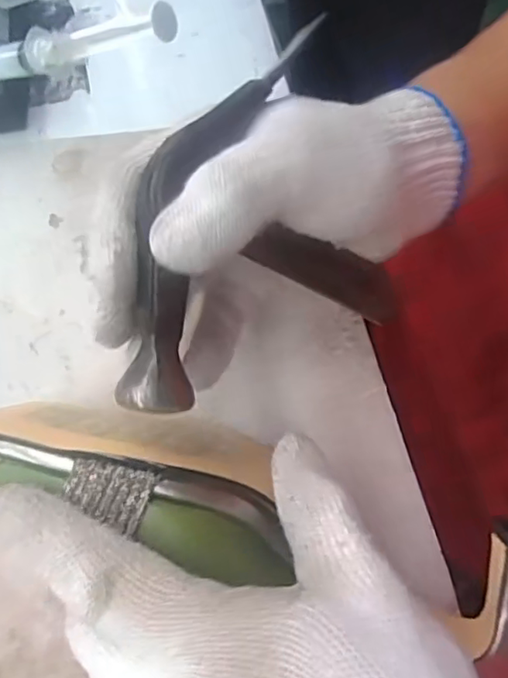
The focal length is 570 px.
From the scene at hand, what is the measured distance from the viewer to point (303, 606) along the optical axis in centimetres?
18.4

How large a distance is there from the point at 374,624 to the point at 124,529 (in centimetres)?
8.3

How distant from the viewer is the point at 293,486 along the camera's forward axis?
0.220m

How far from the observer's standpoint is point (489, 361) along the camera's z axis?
438mm

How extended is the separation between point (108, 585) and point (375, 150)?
170 mm

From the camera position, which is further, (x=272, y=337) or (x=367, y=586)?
(x=272, y=337)

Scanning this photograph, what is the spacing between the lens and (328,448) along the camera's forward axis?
0.294m

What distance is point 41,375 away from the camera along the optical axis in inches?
11.49

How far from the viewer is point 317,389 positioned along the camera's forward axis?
0.976 feet

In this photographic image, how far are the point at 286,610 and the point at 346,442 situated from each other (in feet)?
0.405

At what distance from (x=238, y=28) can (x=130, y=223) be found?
0.756 feet

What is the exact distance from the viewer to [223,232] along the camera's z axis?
184 millimetres

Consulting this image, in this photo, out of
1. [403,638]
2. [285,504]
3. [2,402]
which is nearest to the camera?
[403,638]

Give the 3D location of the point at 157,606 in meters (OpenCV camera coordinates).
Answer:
(-0.029, 0.076, 0.176)

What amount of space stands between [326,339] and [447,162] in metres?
0.108

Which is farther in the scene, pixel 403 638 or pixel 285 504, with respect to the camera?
pixel 285 504

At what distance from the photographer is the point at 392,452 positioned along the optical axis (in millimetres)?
296

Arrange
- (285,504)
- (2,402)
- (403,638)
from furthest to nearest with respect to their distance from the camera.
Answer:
(2,402)
(285,504)
(403,638)

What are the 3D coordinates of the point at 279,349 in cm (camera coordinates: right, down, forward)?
(1.2, 0.3, 29.8)

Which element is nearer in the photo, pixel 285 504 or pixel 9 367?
pixel 285 504

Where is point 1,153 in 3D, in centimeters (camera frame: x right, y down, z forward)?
(-15.5, -11.4, 32.8)

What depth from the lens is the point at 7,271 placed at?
30.8 centimetres

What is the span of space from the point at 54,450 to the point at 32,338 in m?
0.109
